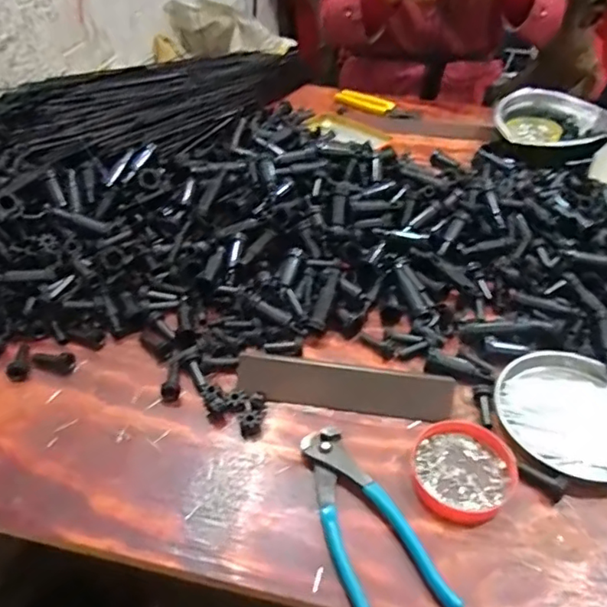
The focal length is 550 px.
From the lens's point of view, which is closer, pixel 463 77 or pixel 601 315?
pixel 601 315

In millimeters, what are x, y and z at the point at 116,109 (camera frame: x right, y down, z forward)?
(-275, -286, 826)

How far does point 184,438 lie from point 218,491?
0.061m

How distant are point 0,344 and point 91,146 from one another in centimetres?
32.5

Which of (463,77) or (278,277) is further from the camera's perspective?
(463,77)

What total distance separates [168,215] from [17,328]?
0.692 ft

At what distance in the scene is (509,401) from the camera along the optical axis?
0.495 m

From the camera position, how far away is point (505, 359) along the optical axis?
0.528 metres

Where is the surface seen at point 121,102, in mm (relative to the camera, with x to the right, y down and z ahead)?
(-274, -303, 844)

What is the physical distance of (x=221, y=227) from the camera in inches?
25.03

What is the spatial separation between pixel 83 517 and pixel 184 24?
52.45 inches

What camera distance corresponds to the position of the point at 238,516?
0.419m

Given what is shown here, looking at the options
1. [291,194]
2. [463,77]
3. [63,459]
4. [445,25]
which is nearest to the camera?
[63,459]

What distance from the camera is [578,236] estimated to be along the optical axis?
0.620 meters

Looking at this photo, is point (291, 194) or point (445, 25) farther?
point (445, 25)

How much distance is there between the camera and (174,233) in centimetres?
66.2

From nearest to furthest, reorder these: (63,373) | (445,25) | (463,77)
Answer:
(63,373), (445,25), (463,77)

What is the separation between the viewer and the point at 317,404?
1.635ft

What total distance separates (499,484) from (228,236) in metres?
0.377

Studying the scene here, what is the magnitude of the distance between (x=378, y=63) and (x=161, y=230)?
80.0 cm

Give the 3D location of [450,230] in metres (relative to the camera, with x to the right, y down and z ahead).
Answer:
(0.174, -0.087, 0.645)

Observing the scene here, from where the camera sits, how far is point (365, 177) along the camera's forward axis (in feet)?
2.350

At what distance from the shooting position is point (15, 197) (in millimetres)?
675
